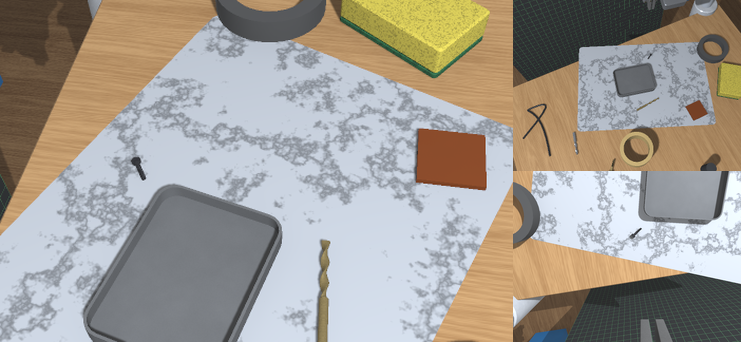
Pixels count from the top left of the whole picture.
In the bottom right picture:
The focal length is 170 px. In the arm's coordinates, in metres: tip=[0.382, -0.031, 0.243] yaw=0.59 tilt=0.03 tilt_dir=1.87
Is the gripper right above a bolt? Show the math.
Bolt: pixel (636, 233)
Where the gripper would land: (636, 256)
Error right in the picture ≈ -0.002 m
Error up in the picture ≈ 0.044 m
Picture right, in the arm's axes = (cos(yaw), sin(yaw)) = (cos(0.59), sin(0.59)) = (0.831, 0.556)
Picture up, in the arm's axes = (-sin(yaw), cos(yaw)) = (-0.556, 0.831)
Move = error right · picture right + error up · picture up = -0.002 · (0.831, 0.556) + 0.044 · (-0.556, 0.831) = (-0.026, 0.035) m
Goal = tip + move = (0.382, -0.031) + (-0.026, 0.035) = (0.356, 0.004) m
Length of the move = √((-0.026)² + 0.035²) = 0.044 m
Lined up (within 0.02 m)? 0.044 ≥ 0.02, so no
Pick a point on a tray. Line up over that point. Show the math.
Tray: pixel (685, 194)
Where the gripper would land: (636, 256)
Error right in the picture ≈ 0.084 m
Error up in the picture ≈ 0.110 m
Picture right, in the arm's axes = (cos(yaw), sin(yaw)) = (cos(0.59), sin(0.59)) = (0.831, 0.556)
Picture up, in the arm's axes = (-sin(yaw), cos(yaw)) = (-0.556, 0.831)
Move = error right · picture right + error up · picture up = 0.084 · (0.831, 0.556) + 0.110 · (-0.556, 0.831) = (0.009, 0.138) m
Goal = tip + move = (0.382, -0.031) + (0.009, 0.138) = (0.391, 0.107) m
Length of the move = √(0.009² + 0.138²) = 0.138 m
Lined up before the move (within 0.02 m)? 0.138 ≥ 0.02, so no
